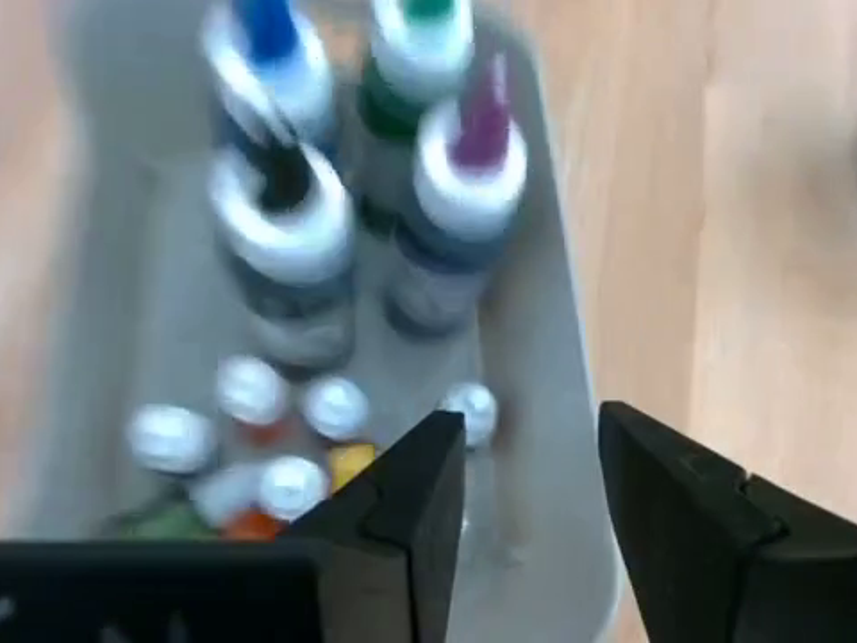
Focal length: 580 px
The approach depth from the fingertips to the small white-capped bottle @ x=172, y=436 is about 41 millimetres.
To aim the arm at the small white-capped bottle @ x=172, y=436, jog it 94 millimetres left and 28 millimetres down.
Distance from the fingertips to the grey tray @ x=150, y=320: 158 millimetres.
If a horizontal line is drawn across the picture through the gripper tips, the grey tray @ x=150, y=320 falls above it.
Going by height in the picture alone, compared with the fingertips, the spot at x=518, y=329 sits higher.
